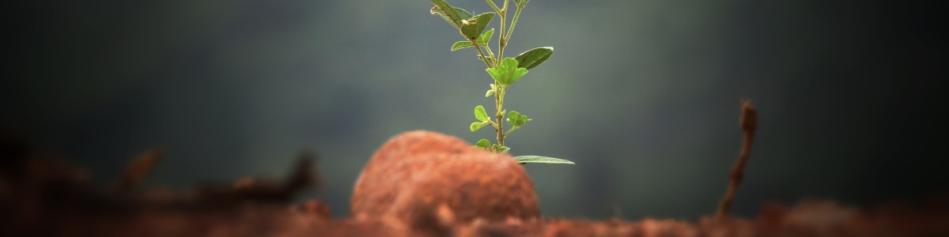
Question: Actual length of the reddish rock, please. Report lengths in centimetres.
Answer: Roughly 5.6 cm.

